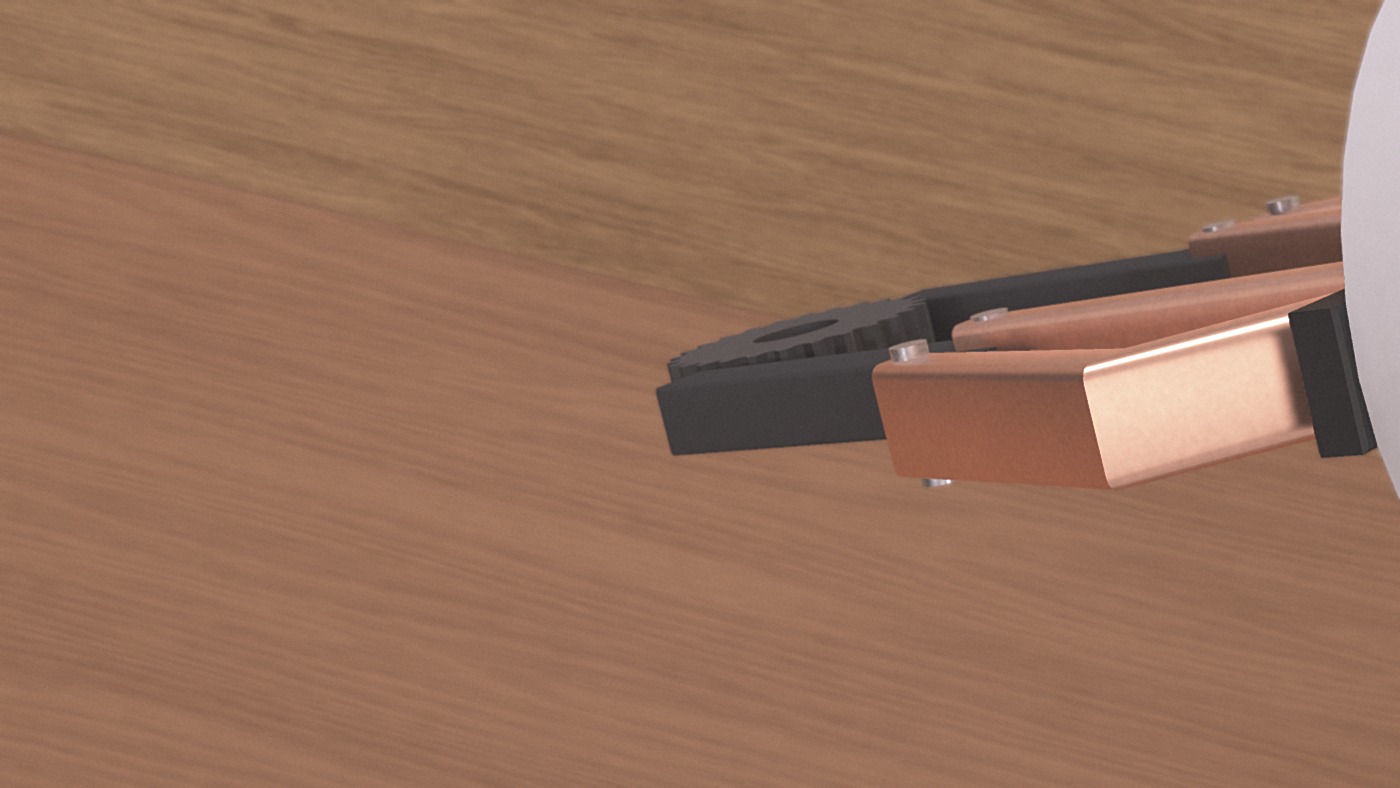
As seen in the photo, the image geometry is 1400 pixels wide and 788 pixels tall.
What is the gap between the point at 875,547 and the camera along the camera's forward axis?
2.118 feet

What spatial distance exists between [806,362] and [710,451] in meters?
0.019

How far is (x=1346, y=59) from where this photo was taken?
1.793 meters

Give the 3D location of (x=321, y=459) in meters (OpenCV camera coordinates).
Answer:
(-0.089, 0.015, 0.659)

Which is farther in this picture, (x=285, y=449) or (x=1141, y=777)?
(x=285, y=449)

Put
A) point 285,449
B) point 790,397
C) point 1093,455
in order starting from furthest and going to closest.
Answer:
point 285,449 > point 790,397 > point 1093,455

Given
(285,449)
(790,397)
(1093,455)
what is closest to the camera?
(1093,455)

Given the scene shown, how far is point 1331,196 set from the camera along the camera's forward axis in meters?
1.748

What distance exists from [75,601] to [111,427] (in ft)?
0.146

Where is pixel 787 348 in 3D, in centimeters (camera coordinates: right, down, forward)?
(1.2, -0.6, 37.6)

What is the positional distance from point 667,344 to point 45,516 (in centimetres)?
15.1

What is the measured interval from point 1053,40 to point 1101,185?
0.112m

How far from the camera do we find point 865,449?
0.657 meters

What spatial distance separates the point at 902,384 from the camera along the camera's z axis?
1.047 feet

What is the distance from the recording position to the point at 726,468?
655 mm

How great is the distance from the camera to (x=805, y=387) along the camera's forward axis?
0.352 metres

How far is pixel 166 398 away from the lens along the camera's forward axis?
26.26 inches

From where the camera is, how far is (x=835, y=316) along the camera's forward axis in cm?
39.9

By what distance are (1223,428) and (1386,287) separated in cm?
2.3

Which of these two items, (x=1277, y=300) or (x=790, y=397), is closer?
(x=1277, y=300)

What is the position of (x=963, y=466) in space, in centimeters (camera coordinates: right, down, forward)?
(2.9, 0.8, 31.2)
